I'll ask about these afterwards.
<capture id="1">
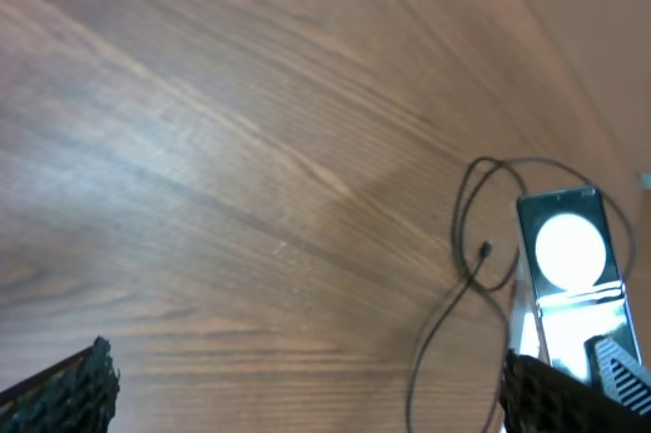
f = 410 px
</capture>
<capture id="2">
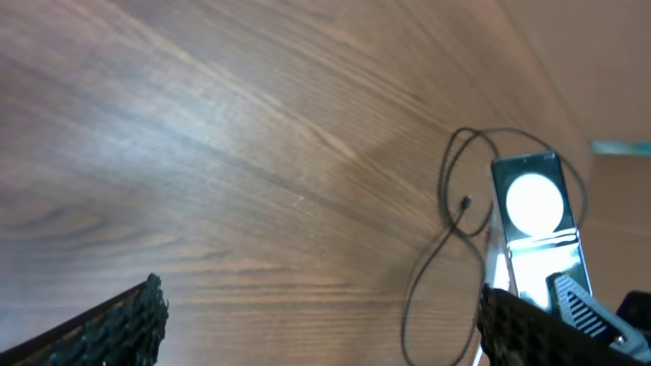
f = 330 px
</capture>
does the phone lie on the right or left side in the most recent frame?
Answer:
right
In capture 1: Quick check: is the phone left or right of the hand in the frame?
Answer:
right
